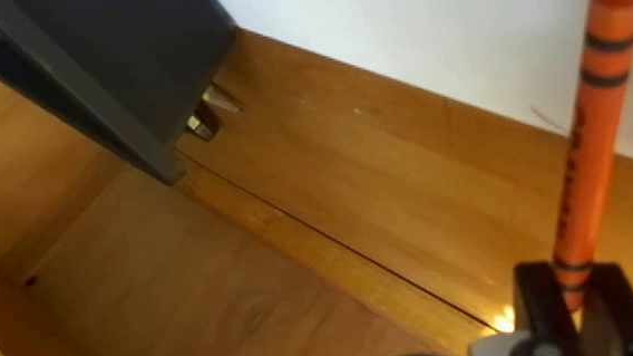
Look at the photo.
Query: Which is at a greater distance from the camera, point (157, 333) or the orange crayon at (597, 128)?
Result: point (157, 333)
Query: Give me the range from the camera to point (179, 88).
Result: approx. 24.6 centimetres
Query: Point (542, 121) or point (292, 25), which one's closer?
Result: point (542, 121)
Query: What is the distance between the orange crayon at (597, 128) and point (162, 247), measured point to point?
Result: approx. 50.5 centimetres
